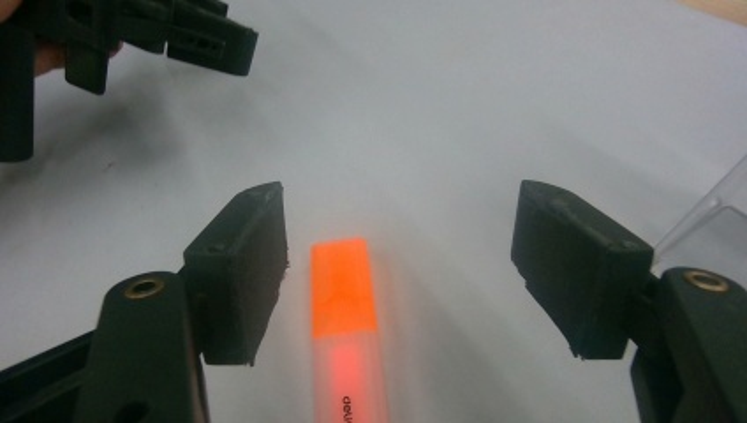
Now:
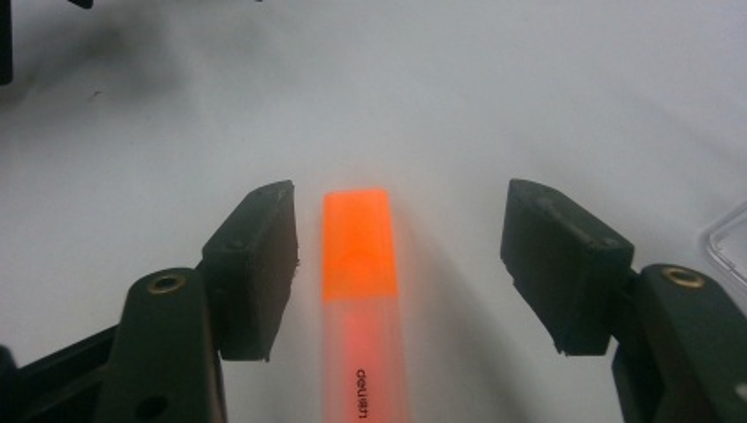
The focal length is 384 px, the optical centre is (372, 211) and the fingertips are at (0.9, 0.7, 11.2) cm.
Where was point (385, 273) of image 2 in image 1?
[366, 312]
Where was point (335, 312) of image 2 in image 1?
[323, 348]
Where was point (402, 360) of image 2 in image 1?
[384, 386]
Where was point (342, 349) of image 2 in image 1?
[330, 381]
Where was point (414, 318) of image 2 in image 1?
[395, 349]
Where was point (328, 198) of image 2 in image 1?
[314, 248]
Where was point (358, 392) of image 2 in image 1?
[344, 416]
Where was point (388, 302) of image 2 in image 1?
[370, 336]
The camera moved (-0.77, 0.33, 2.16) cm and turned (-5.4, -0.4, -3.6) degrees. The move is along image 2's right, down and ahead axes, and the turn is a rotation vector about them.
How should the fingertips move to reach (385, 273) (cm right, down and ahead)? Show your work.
In image 1: (366, 312)
Lens distortion: small
With the camera's turn undone = (366, 312) rotated by (5.4, 0.4, 3.6) degrees = (364, 274)
Parallax in x = 364 - 385 = -21 px
Pixels from centre = 364 - 372 = -8 px
Depth = (focal length * move right - pixels from centre * move ahead) / parallax = (384 * (-0.77) - (-8) * 2.16) / (-21) = (-295.68 - (-17.28)) / (-21) = -278.4 / (-21) = 13.3 cm
Right of the camera = (x - centre x) * depth / focal length = (385 - 372) * 13.3 / 384 = 0.5 cm
Down from the camera = (y - centre y) * depth / focal length = (273 - 211) * 13.3 / 384 = 2.1 cm
From the fingertips = (right, down, depth) - fingertips = (0.5, 2.1, 13.3) - (0.9, 0.7, 11.2) = (-0.4, 1.4, 2.1) cm
Between the fingers? no
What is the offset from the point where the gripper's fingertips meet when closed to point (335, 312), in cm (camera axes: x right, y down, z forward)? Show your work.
In image 1: (323, 348)
Lens distortion: small
With the camera's turn undone = (323, 348) rotated by (5.4, 0.4, 3.6) degrees = (320, 305)
Parallax in x = 320 - 335 = -15 px
Pixels from centre = 320 - 372 = -52 px
Depth = (focal length * move right - pixels from centre * move ahead) / parallax = (384 * (-0.77) - (-52) * 2.16) / (-15) = (-295.68 - (-112.32)) / (-15) = -183.36 / (-15) = 12.2 cm
Right of the camera = (x - centre x) * depth / focal length = (335 - 372) * 12.2 / 384 = -1.2 cm
Down from the camera = (y - centre y) * depth / focal length = (312 - 211) * 12.2 / 384 = 3.2 cm
From the fingertips = (right, down, depth) - fingertips = (-1.2, 3.2, 12.2) - (0.9, 0.7, 11.2) = (-2.1, 2.5, 1.0) cm
Between the fingers? no
